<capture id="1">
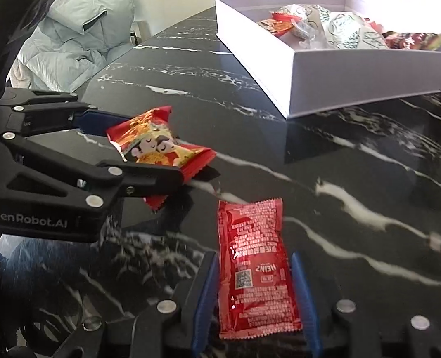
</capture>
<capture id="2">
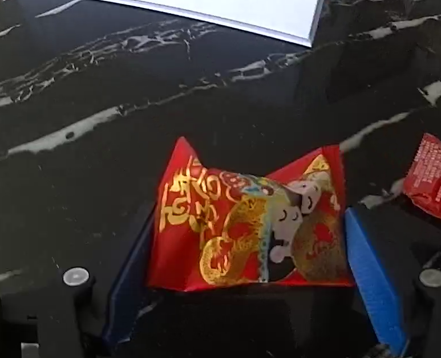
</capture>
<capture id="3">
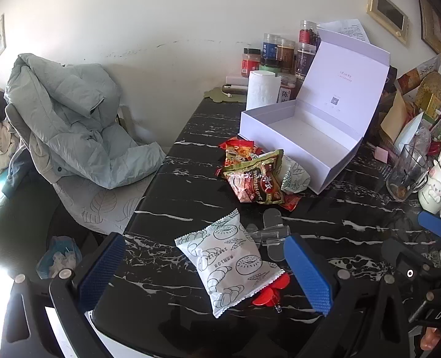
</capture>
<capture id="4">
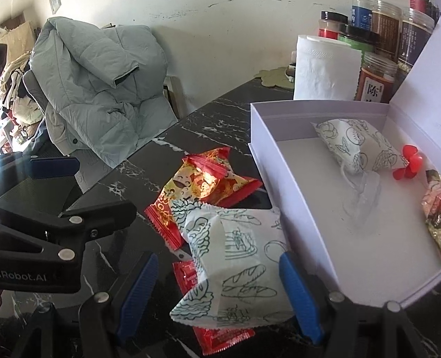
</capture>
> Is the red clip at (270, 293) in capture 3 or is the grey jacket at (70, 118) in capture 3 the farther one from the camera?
The grey jacket.
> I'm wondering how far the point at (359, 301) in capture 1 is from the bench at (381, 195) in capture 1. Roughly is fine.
72 millimetres.
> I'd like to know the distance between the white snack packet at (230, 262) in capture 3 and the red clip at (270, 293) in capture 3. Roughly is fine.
57 millimetres.
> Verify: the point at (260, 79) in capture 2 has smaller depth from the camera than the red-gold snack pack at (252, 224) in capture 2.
Nope.
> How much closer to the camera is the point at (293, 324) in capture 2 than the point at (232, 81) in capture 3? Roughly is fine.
490 millimetres.
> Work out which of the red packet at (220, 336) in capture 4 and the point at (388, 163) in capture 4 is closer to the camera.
The red packet at (220, 336) in capture 4.
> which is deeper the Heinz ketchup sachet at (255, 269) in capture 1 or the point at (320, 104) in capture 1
The point at (320, 104) in capture 1.
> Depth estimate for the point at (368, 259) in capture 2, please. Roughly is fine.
94 millimetres.
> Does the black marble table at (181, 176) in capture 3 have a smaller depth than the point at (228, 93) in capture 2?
Nope.
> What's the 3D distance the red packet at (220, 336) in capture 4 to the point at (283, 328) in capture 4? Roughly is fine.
45 millimetres.
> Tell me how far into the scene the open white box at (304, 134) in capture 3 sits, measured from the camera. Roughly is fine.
445 millimetres.
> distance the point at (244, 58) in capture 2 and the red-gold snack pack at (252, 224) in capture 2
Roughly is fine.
97 millimetres.
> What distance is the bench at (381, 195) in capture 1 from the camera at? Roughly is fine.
141 millimetres.
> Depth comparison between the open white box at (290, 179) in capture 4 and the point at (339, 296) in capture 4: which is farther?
The open white box at (290, 179) in capture 4.
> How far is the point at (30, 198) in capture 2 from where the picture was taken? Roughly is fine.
137 millimetres.
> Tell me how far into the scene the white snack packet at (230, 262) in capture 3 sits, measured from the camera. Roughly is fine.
180 millimetres.
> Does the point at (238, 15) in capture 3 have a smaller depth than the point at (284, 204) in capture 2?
Nope.
